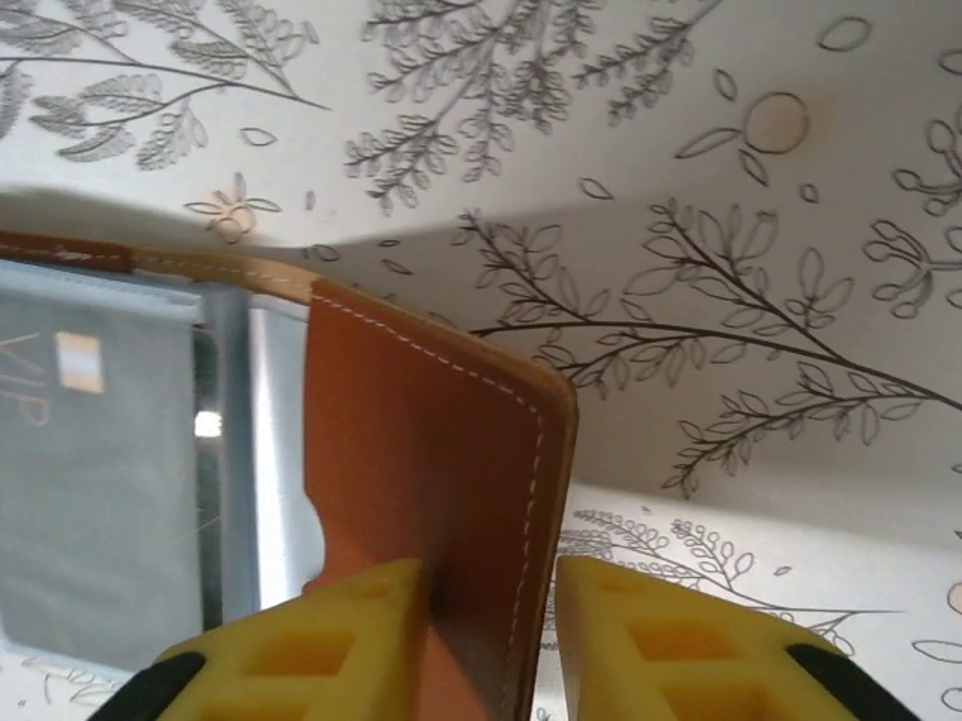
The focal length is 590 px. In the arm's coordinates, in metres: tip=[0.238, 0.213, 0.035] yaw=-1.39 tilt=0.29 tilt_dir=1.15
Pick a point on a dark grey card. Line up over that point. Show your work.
Dark grey card: at (92, 496)
Where the gripper would land: (492, 583)
Error right in the image ≈ -0.090 m
Error up in the image ≈ 0.000 m
Image right, in the arm's axes = (cos(yaw), sin(yaw)) = (cos(-1.39), sin(-1.39)) = (0.180, -0.984)
Image up, in the arm's axes = (-sin(yaw), cos(yaw)) = (0.984, 0.180)
Move = error right * image right + error up * image up = -0.090 * (0.180, -0.984) + 0.000 * (0.984, 0.180) = (-0.016, 0.089) m
New position = tip + move = (0.238, 0.213) + (-0.016, 0.089) = (0.222, 0.302) m
Distance to move = sqrt((-0.016)^2 + 0.089^2) = 0.090 m
Lined up before moving (within 0.02 m)? 0.090 >= 0.02, so no
